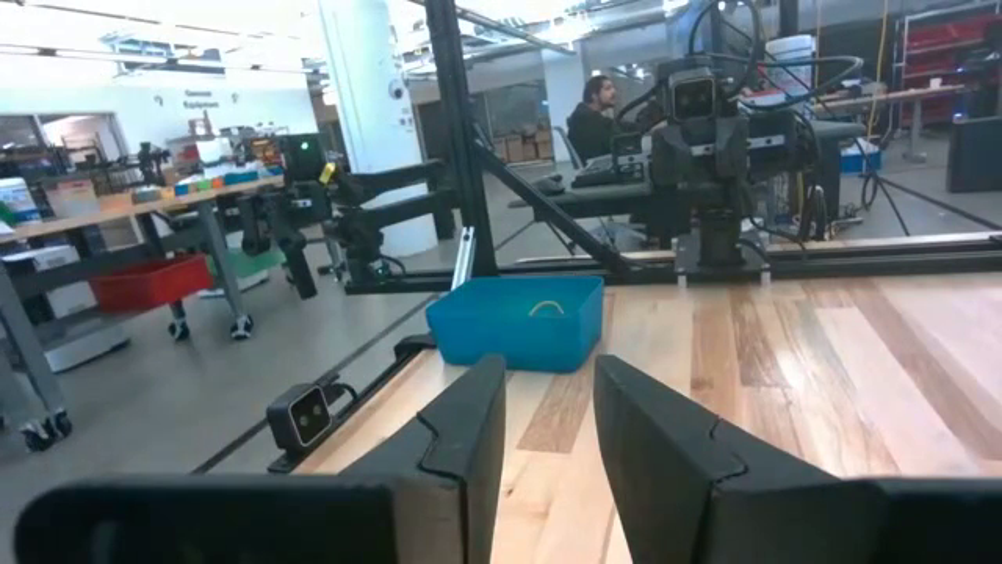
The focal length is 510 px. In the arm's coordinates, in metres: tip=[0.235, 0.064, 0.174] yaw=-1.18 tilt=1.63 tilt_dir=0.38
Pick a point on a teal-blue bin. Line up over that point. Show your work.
Teal-blue bin: at (523, 318)
Going straight down, the gripper lands: below the picture
Offset right in the picture ≈ -0.005 m
Offset up in the picture ≈ 0.387 m
Picture right, in the arm's axes = (cos(yaw), sin(yaw)) = (cos(-1.18), sin(-1.18)) = (0.381, -0.925)
Picture up, in the arm's axes = (-sin(yaw), cos(yaw)) = (0.925, 0.381)
Move = offset right × picture right + offset up × picture up = -0.005 × (0.381, -0.925) + 0.387 × (0.925, 0.381) = (0.356, 0.152) m
Target = tip + move = (0.235, 0.064) + (0.356, 0.152) = (0.591, 0.216) m
Length of the move = √(0.356² + 0.152²) = 0.387 m
Lined up to begin with (within 0.02 m)? 0.387 ≥ 0.02, so no
